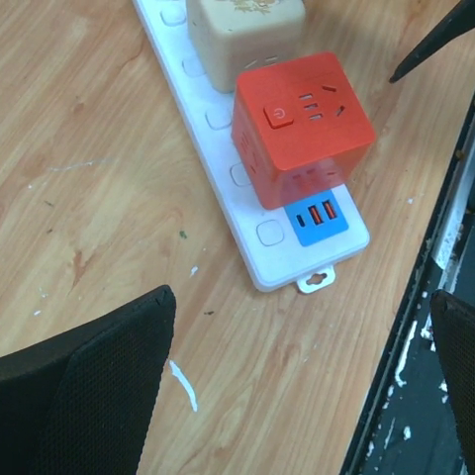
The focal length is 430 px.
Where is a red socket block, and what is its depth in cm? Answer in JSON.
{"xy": [302, 133], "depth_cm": 21.8}
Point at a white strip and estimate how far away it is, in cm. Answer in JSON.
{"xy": [179, 373], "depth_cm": 26.3}
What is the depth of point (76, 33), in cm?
30.9
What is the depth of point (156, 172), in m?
0.293
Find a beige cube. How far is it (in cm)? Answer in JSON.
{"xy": [246, 32], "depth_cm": 23.2}
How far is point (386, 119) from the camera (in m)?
0.335
